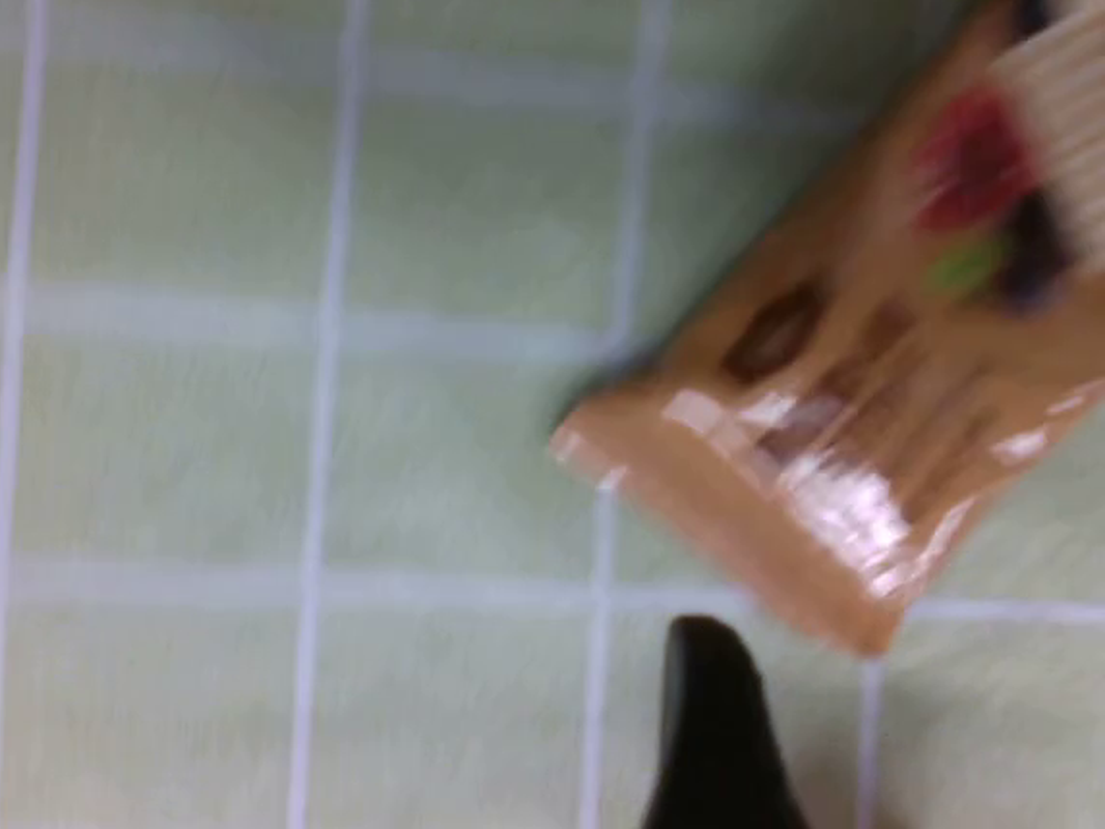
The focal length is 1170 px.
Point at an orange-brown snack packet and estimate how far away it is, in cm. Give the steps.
Pixel: (874, 422)
Endpoints: (824, 173), (1075, 422)
Span in the image = sqrt((1075 - 824)^2 + (422 - 173)^2) = 354 px
Real span ≈ 5.6 cm
Depth = focal length * real span / span in the image = 1170 * 5.6 / 354 = 18.5 cm
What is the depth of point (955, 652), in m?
0.21
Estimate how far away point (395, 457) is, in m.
0.19
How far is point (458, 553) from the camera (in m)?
0.20
